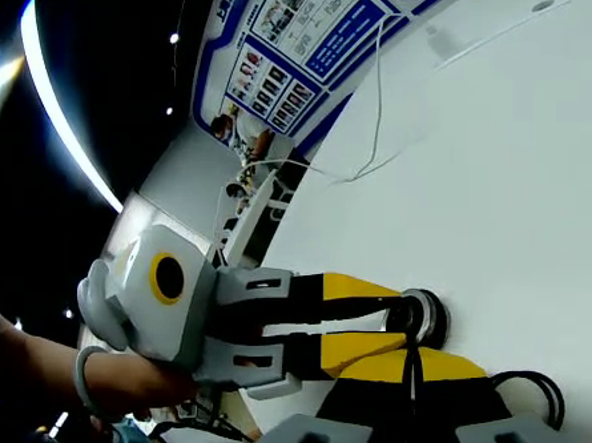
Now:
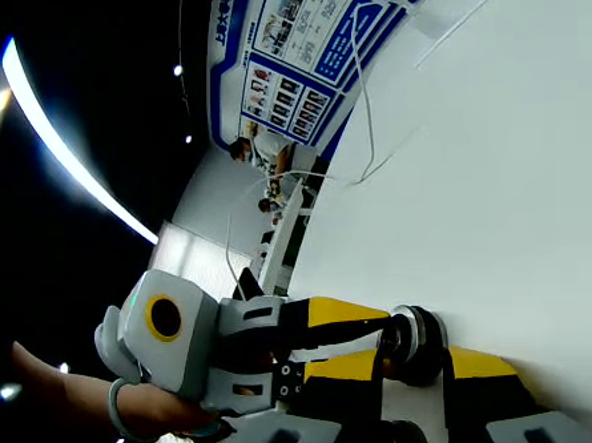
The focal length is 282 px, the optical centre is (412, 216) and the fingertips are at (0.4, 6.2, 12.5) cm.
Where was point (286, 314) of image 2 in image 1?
[296, 287]
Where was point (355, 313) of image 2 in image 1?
[370, 290]
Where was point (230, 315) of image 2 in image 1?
[230, 284]
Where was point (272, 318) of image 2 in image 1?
[280, 290]
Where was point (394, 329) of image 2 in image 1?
[407, 308]
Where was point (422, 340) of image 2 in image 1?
[432, 321]
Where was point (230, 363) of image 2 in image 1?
[227, 334]
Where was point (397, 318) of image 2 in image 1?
[409, 299]
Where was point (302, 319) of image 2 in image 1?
[316, 293]
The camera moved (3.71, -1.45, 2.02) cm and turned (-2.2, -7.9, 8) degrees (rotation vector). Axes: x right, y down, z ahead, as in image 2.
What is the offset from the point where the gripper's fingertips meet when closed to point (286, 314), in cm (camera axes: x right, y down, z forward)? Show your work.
Match in image 1: (296, 287)
Lens distortion: too large to triangulate
Depth by eye ~ 14.6 cm
Right of the camera ~ -7.3 cm
Down from the camera ~ 5.7 cm
From the fingertips = (right, down, depth) - fingertips = (-7.3, 5.7, 14.6) - (0.4, 6.2, 12.5) = (-7.7, -0.5, 2.1) cm
Is that point where the fingertips would close? no
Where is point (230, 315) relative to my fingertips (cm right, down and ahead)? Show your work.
Match in image 1: (230, 284)
Lens distortion: too large to triangulate
Depth by eye ~ 15.0 cm
Right of the camera ~ -12.0 cm
Down from the camera ~ 6.6 cm
From the fingertips = (right, down, depth) - fingertips = (-12.0, 6.6, 15.0) - (0.4, 6.2, 12.5) = (-12.4, 0.4, 2.5) cm
Is that point where the fingertips would close? no
